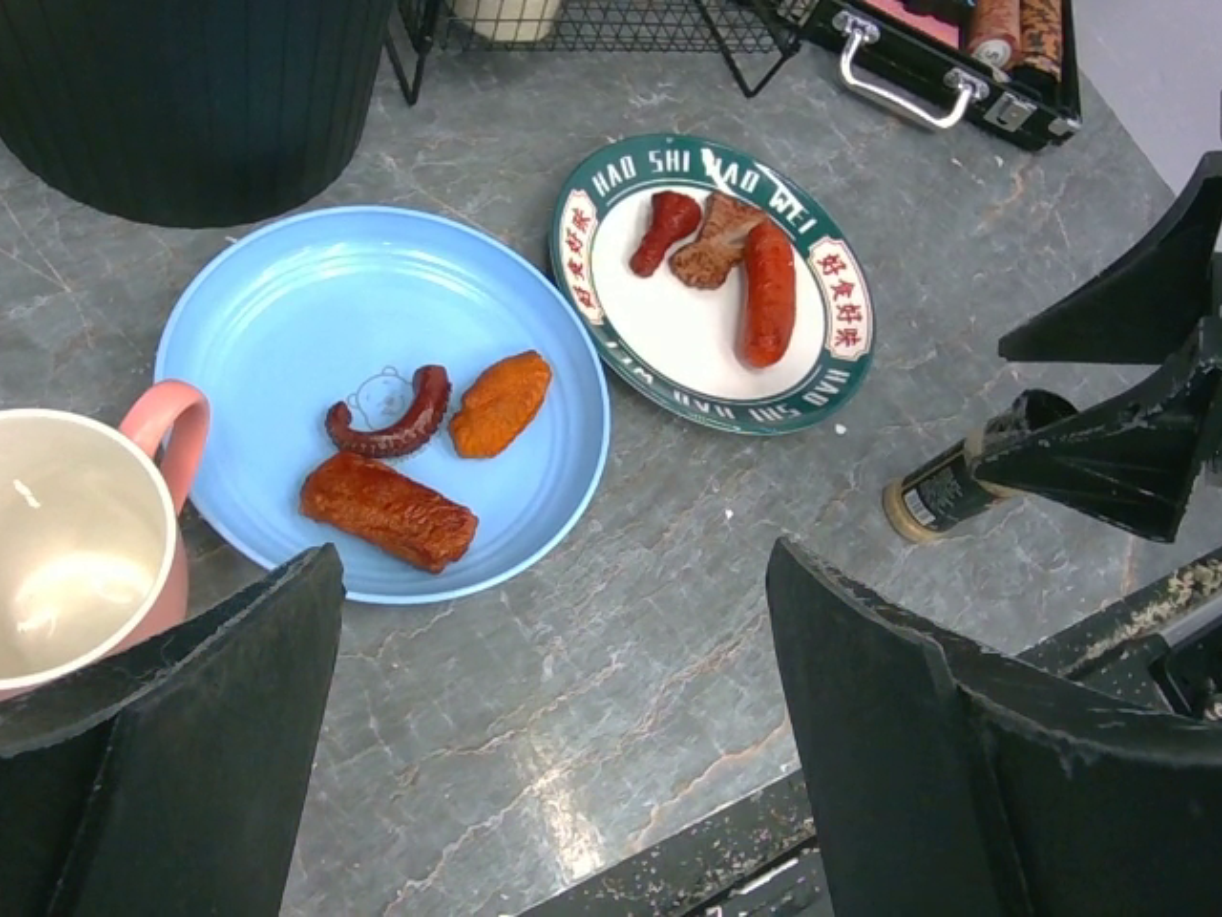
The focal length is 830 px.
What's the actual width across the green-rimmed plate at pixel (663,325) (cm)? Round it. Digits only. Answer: 20
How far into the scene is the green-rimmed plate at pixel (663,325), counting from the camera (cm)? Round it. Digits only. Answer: 46
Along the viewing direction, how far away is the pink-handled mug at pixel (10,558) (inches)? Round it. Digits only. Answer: 11
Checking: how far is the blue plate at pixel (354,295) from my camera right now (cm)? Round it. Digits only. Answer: 40
